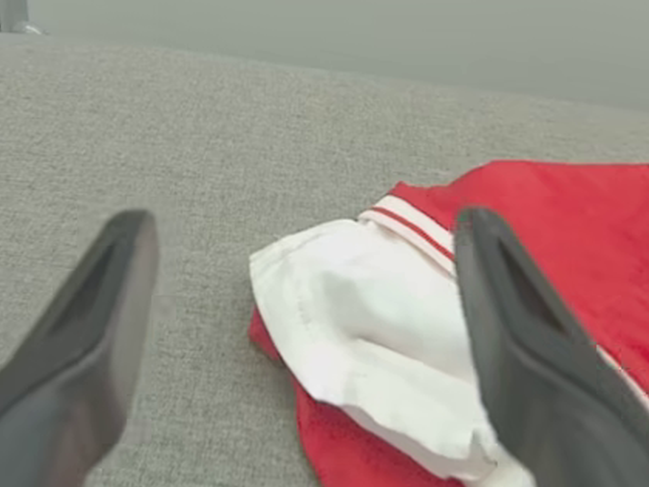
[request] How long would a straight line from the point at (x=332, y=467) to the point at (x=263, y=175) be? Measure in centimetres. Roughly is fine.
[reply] 15
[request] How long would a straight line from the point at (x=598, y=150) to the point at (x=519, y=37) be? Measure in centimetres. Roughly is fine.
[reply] 30
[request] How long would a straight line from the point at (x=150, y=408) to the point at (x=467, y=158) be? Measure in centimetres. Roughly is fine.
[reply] 20
